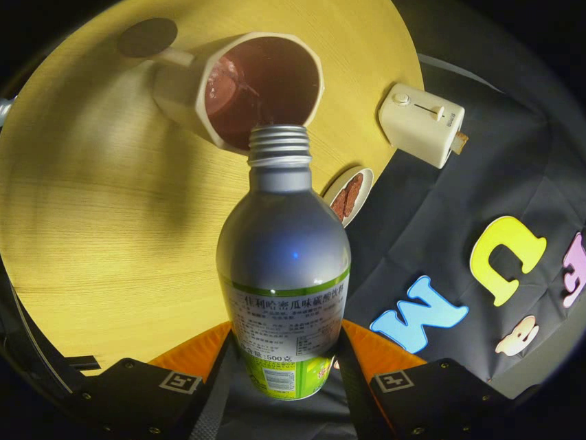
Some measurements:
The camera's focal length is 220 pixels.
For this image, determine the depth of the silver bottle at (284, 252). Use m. About 0.082 m.
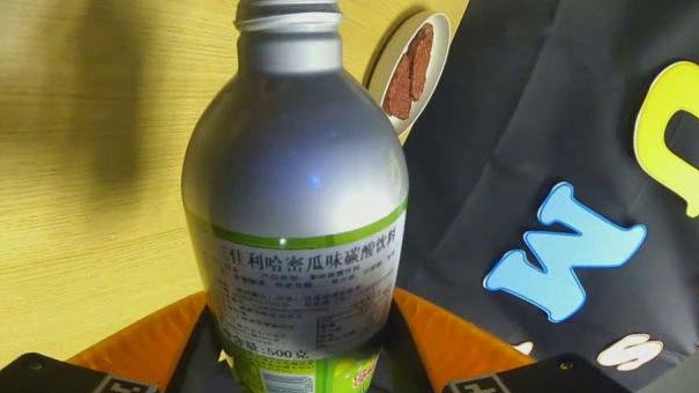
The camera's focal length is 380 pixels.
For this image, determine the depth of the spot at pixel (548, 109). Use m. About 0.691 m.
